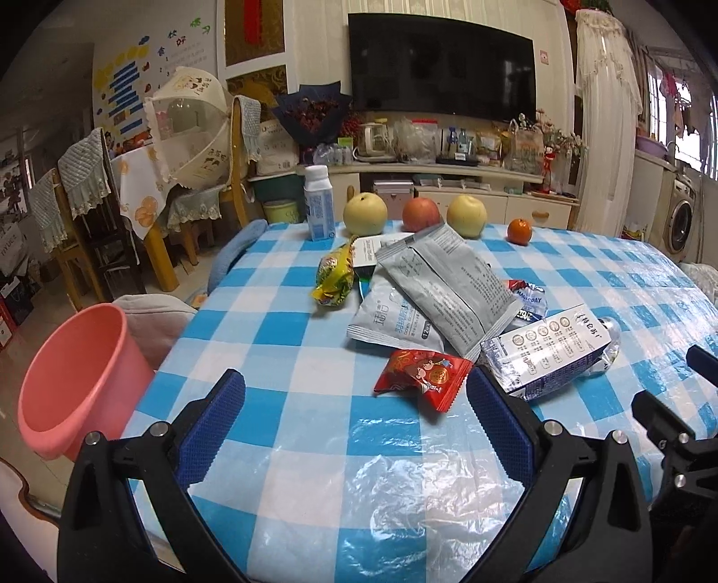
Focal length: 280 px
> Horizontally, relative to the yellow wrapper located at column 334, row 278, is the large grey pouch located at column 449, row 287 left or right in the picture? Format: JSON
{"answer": "right"}
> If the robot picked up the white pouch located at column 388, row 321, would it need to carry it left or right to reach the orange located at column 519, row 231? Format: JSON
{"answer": "right"}
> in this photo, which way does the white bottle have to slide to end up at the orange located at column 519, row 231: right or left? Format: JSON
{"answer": "right"}
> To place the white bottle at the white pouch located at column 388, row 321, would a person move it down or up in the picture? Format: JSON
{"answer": "down"}
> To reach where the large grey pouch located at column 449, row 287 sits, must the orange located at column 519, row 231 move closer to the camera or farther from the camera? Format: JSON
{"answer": "closer"}
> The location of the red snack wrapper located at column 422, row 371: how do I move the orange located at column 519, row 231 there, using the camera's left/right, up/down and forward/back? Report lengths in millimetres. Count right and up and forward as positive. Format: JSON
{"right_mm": -262, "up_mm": -181, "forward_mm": -240}
